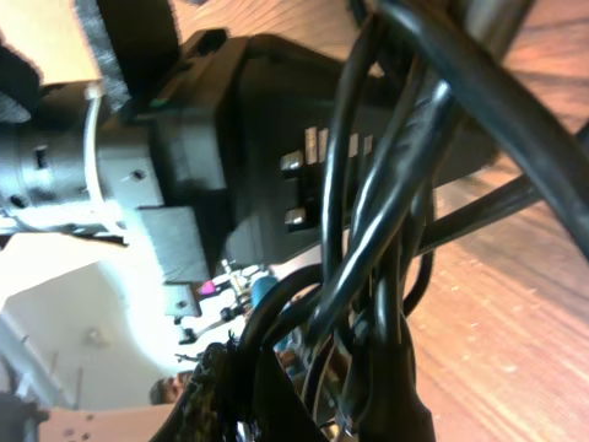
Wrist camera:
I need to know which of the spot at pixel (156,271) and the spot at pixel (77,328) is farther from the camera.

spot at pixel (77,328)

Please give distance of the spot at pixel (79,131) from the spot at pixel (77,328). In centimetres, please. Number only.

376.2

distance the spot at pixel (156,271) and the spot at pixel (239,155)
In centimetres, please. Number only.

4.0

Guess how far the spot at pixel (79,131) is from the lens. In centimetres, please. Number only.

11.7

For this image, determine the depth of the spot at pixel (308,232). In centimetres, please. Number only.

13.6

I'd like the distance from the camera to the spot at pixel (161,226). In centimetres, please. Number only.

10.0

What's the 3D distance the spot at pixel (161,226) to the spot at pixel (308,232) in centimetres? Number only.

5.3

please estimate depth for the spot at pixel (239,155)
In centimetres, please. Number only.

11.0

